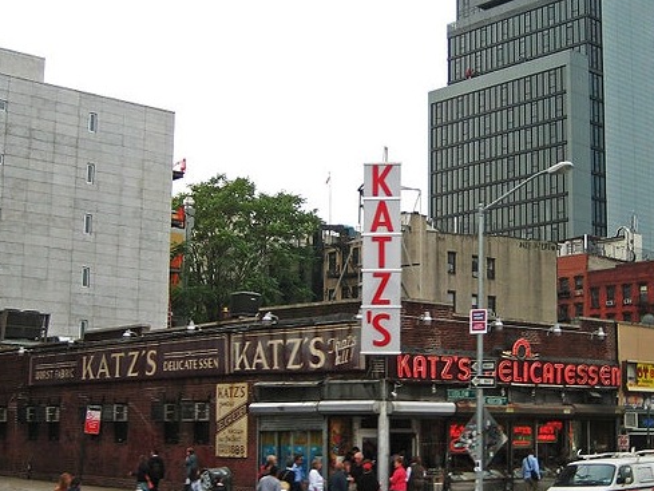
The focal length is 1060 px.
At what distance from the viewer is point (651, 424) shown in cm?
3833

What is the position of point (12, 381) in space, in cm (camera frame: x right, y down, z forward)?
(-1383, 602, 4734)

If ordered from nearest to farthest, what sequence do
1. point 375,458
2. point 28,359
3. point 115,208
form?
point 375,458 < point 28,359 < point 115,208

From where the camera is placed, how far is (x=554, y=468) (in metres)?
34.8

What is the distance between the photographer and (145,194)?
72.8m

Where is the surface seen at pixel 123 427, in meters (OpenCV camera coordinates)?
(-7.51, 6.74, 39.55)

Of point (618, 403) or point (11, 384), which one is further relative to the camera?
point (11, 384)

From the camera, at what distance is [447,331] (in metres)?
31.9

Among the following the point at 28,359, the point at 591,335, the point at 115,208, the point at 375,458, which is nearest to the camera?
the point at 375,458

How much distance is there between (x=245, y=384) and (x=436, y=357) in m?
6.47

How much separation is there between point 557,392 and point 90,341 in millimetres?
18983

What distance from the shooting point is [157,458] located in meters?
33.2

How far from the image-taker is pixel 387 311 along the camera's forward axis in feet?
97.5

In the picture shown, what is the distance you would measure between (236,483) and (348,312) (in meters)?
6.42

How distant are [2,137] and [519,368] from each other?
4317 centimetres

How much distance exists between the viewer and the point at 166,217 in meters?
74.3

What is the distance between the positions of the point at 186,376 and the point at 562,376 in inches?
499

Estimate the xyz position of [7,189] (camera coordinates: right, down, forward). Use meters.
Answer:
(-19.57, -3.43, 66.04)

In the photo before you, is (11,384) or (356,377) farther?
(11,384)

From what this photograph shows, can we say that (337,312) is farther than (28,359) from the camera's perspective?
No

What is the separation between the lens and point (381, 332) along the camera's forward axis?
97.5ft

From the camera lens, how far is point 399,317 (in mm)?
29677

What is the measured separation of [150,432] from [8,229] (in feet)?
105
